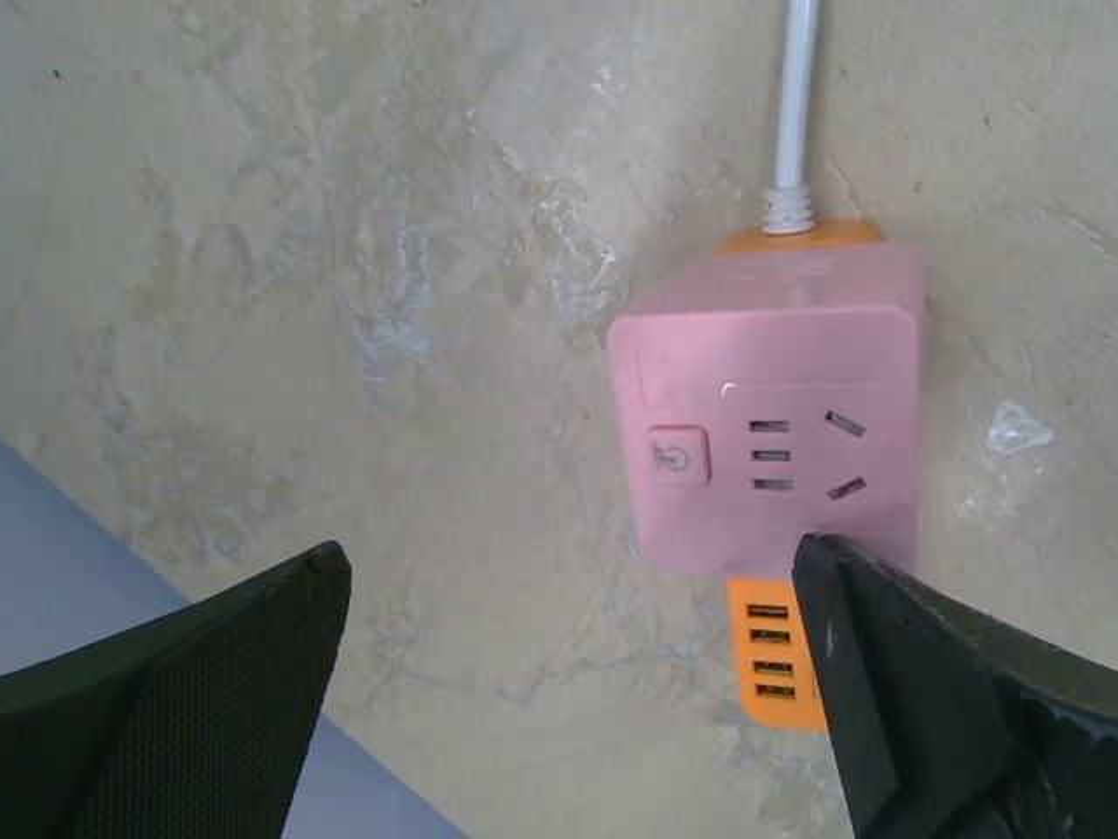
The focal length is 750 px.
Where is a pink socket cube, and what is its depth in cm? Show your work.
Pixel: (766, 353)
Edge pixels: (621, 425), (919, 404)
Size in the image = √((919 − 621)² + (425 − 404)²) = 299 px
Actual size ≈ 5.7 cm
Depth = focal length × actual size ÷ size in the image = 750 × 5.7 ÷ 299 = 14.3 cm
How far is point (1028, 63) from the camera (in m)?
0.183
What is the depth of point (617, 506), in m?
0.276
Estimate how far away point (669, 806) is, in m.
0.328
